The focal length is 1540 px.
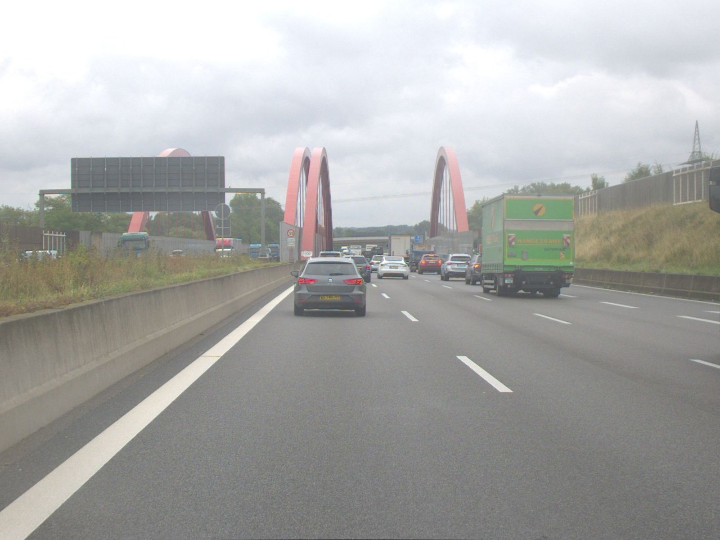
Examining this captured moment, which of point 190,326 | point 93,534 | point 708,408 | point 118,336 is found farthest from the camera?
point 190,326

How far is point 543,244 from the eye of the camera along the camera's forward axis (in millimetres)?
54586

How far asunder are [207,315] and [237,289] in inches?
320

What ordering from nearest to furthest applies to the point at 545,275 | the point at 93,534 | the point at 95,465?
the point at 93,534 < the point at 95,465 < the point at 545,275

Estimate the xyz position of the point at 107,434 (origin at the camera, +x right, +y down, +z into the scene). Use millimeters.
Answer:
(-2018, 1305, 12303)

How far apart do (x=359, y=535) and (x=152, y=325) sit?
12.4 m

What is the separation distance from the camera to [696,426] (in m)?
14.1

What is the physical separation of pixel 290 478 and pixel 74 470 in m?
1.52

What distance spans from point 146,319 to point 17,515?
11.1 meters

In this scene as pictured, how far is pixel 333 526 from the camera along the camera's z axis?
8.68m

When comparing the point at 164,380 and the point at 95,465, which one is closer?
the point at 95,465

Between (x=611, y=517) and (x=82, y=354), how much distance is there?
7.10 m

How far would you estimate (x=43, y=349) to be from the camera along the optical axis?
13.1m

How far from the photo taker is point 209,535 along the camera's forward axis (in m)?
8.31

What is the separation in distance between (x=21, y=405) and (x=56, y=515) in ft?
10.7

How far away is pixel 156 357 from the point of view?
66.0 feet

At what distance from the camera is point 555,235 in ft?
179

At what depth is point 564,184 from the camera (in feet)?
179

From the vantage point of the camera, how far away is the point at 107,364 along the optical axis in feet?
53.3

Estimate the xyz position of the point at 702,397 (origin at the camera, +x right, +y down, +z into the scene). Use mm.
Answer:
(3797, 1402, 17149)

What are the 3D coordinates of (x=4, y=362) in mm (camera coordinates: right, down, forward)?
(-2675, 691, 11574)

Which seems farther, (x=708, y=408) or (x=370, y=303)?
(x=370, y=303)

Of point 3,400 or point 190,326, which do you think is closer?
point 3,400
